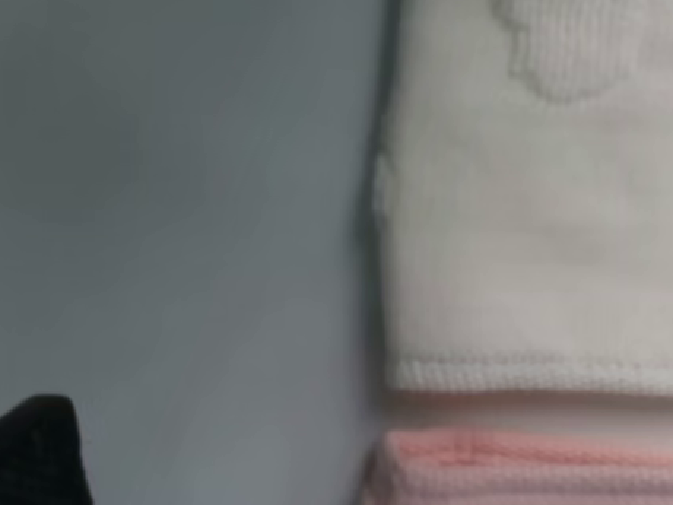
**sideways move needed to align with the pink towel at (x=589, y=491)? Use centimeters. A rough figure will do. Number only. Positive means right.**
3

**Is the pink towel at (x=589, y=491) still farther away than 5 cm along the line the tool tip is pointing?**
no

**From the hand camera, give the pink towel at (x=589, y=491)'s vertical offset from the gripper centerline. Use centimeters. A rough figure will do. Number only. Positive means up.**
-4

